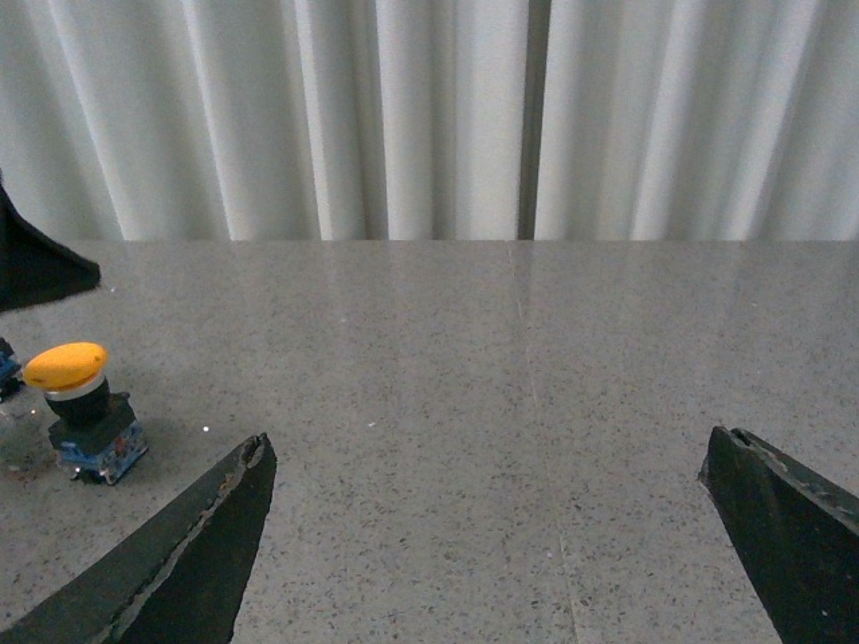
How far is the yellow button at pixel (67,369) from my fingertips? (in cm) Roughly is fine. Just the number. 26
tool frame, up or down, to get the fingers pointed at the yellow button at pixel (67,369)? down
